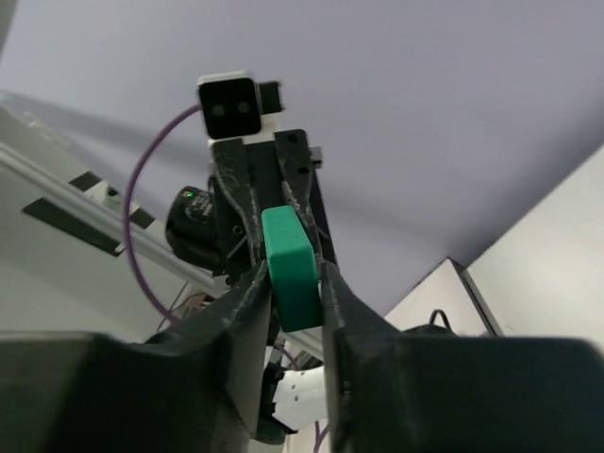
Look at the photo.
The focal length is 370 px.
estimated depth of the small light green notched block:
132 mm
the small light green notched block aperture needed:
17 mm
